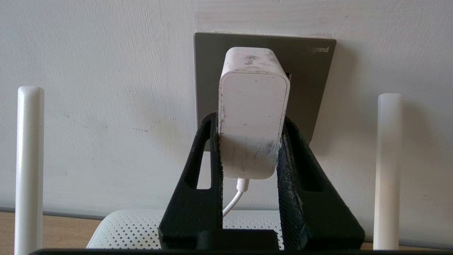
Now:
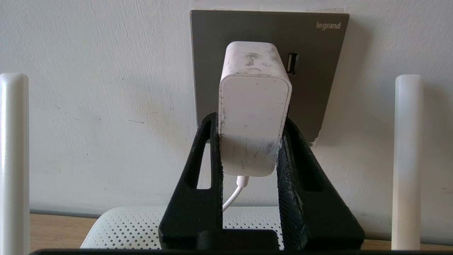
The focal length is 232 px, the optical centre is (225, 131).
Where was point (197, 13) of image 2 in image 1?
[200, 35]
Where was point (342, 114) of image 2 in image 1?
[330, 126]
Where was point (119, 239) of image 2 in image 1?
[122, 240]
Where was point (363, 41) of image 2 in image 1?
[349, 63]
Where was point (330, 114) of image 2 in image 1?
[320, 127]
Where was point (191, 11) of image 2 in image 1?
[195, 33]
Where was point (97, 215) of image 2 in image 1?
[101, 217]
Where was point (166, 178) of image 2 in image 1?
[167, 182]
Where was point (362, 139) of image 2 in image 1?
[349, 150]
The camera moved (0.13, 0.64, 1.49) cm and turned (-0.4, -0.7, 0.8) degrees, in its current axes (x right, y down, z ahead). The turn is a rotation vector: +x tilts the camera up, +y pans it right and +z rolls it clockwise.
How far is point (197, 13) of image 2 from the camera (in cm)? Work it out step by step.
Match in image 1: (200, 35)
Lens distortion: small
Without the rotation = (200, 35) rotated by (0.4, 0.7, -0.8) degrees = (201, 34)
Disparity in y = 34 − 13 = 21 px
Pixels from centre = 34 − 131 = -97 px
Depth = (focal length × move down − pixels from centre × move ahead) ÷ disparity = (232 × 0.64 − (-97) × 1.49) ÷ 21 = (148.48 − (-144.53)) ÷ 21 = 293.01 ÷ 21 = 14.0 cm
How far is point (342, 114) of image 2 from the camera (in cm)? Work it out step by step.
Match in image 1: (330, 126)
Lens distortion: small
Without the rotation = (330, 126) rotated by (0.4, 0.7, -0.8) degrees = (333, 123)
Disparity in x = 333 − 342 = -9 px, too small to triangulate
Depth ≈ 16.6 cm
